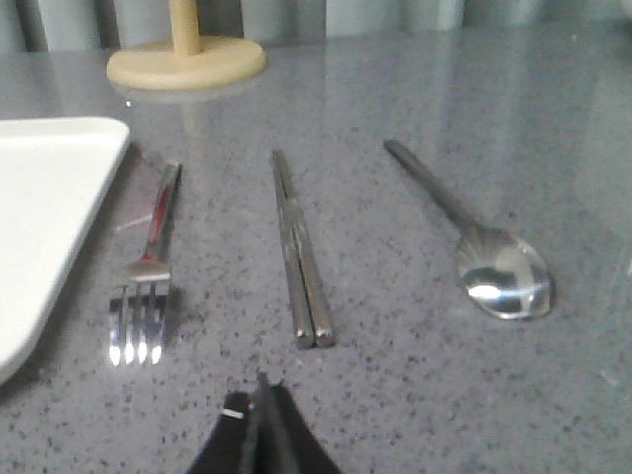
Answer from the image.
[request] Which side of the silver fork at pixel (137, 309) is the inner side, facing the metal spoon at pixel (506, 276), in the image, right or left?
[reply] Right.
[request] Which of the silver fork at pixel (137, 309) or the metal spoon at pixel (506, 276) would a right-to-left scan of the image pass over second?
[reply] The silver fork.
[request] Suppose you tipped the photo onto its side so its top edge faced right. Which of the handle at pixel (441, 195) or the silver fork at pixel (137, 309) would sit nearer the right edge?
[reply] The handle.
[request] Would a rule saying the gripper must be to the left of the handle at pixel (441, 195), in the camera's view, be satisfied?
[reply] Yes.
